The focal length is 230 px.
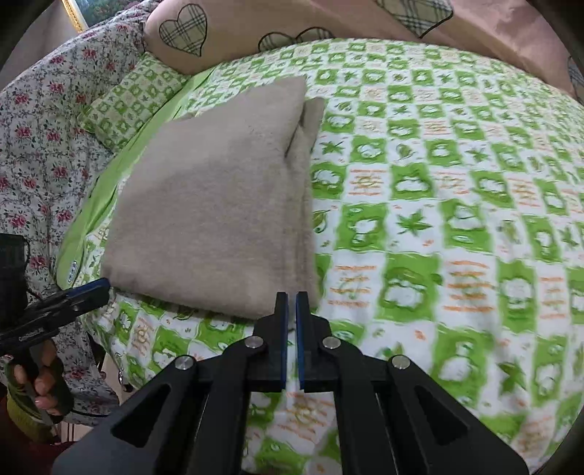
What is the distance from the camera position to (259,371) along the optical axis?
0.069 meters

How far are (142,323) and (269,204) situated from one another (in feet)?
0.544

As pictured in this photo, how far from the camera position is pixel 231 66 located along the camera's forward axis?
1.510 feet

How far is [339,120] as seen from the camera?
0.243m

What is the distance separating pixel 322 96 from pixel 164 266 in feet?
1.003

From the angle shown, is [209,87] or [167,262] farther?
[209,87]

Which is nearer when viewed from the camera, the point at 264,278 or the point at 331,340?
the point at 331,340

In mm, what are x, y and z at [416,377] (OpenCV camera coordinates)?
(44, 48, 58)

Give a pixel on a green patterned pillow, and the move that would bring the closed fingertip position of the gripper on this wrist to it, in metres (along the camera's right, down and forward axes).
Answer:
(128,102), offset (-0.500, -0.460, 0.327)

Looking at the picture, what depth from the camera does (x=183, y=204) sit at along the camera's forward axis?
173 millimetres

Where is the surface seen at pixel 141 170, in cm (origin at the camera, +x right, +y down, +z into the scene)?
(-17.4, -8.2, 21.2)

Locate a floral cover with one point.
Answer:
(37, 146)

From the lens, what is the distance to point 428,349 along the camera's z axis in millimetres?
97

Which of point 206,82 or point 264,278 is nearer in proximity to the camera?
point 264,278

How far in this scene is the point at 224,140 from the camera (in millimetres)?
191

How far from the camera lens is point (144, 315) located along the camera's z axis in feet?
0.571

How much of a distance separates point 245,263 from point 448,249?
134 mm

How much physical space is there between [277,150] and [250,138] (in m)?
0.037

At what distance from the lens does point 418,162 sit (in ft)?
0.584
